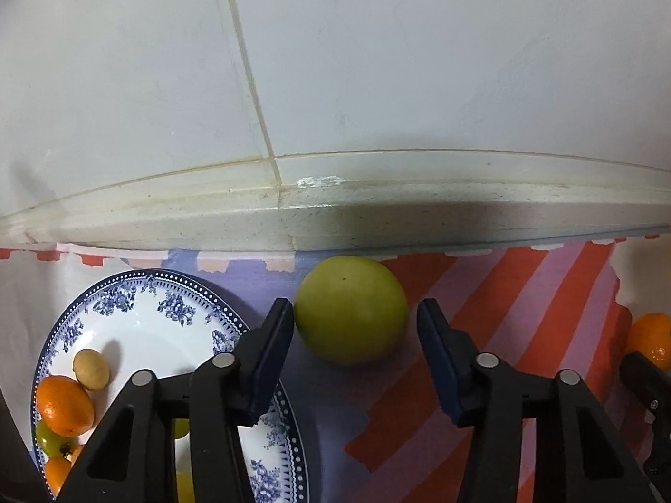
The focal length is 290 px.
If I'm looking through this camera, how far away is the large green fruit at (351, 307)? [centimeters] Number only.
10.3
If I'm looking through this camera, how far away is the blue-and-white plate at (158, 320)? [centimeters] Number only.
13.4
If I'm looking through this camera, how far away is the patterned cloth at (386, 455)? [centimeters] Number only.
9.7
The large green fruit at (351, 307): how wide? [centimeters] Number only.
4.5
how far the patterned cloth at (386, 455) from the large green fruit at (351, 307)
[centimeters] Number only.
7.0
